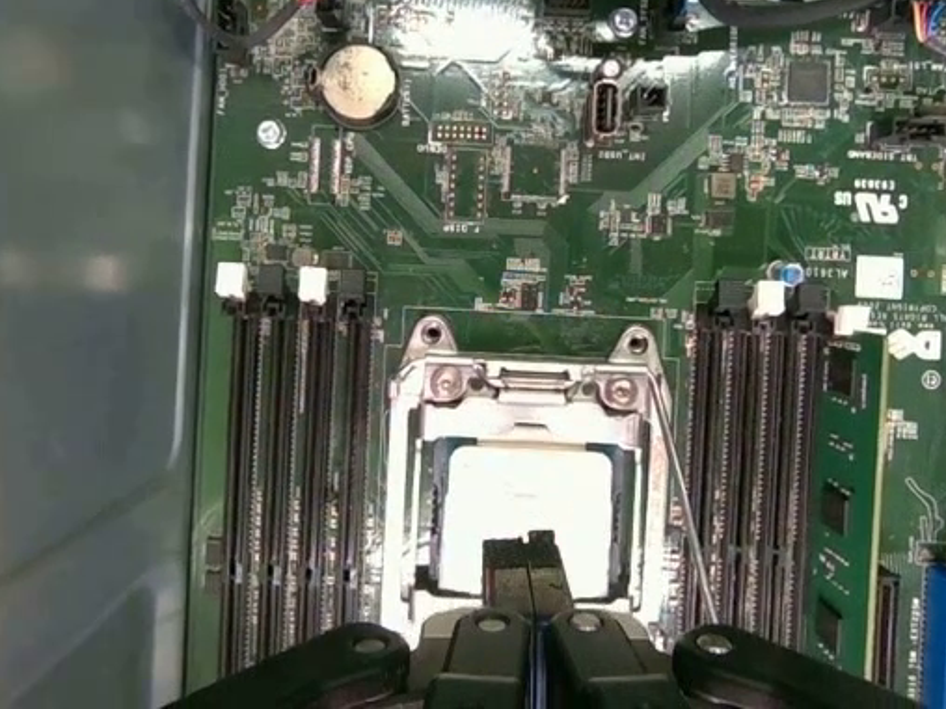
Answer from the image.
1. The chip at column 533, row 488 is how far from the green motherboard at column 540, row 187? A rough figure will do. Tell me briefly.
Best guess: 80 millimeters.
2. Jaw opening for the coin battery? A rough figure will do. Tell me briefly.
roughly 20 millimeters
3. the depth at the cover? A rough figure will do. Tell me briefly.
About 198 millimeters.
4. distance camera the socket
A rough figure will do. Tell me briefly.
The camera is 199 millimeters from the socket.
